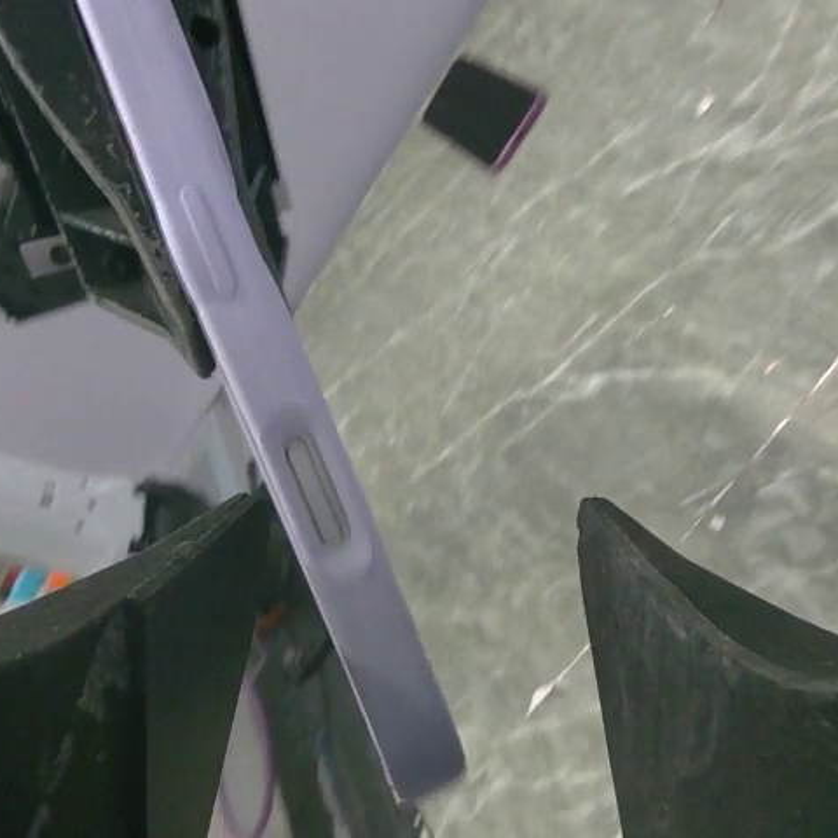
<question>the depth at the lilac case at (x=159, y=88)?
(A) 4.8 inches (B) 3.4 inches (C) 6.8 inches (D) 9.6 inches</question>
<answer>A</answer>
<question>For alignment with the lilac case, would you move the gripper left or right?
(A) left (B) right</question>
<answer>A</answer>
